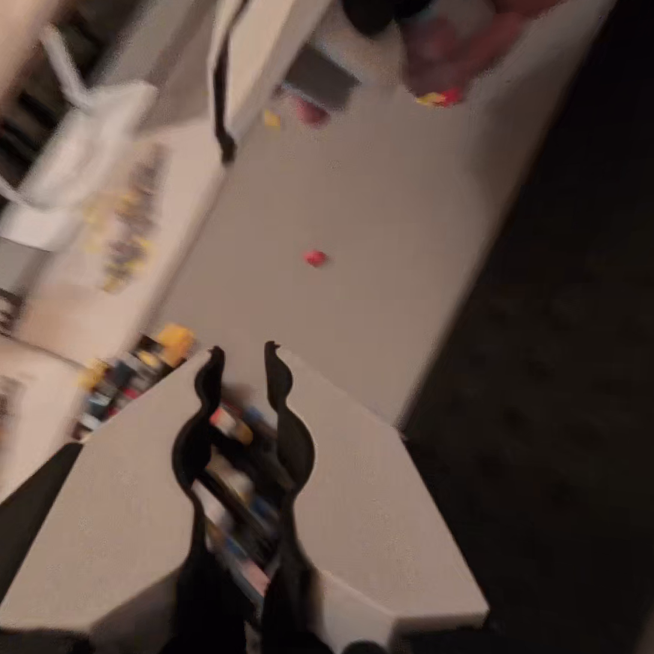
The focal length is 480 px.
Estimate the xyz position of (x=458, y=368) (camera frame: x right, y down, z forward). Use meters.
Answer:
(0.053, 0.020, 0.217)

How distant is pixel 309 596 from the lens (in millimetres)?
68

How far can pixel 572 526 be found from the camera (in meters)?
0.166

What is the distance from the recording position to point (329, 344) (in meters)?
0.277

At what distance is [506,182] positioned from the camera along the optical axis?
28.1 cm

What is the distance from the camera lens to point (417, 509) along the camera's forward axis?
3.16 inches

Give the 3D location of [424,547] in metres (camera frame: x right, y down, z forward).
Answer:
(0.014, 0.034, 0.073)

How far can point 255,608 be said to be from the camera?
0.180 meters

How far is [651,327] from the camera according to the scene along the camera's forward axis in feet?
0.621

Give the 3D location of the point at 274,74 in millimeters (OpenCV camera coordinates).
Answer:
(-19, -75, 159)

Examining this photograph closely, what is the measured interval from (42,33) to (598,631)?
0.579 m

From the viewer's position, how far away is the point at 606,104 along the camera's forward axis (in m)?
0.253

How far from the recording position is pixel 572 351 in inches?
7.76
